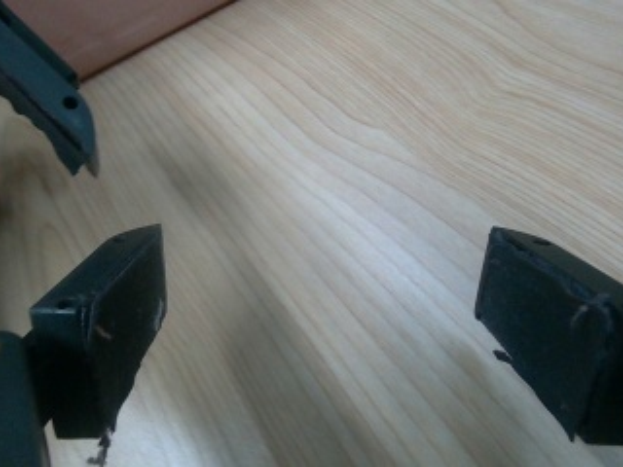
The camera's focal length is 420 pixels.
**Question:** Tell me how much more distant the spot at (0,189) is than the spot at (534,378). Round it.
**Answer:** About 4 inches.

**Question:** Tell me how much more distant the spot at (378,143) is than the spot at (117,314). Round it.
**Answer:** About 4 inches.

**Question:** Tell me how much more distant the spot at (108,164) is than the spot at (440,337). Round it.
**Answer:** About 2 inches.

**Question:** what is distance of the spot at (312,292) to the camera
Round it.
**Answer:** About 5 inches.

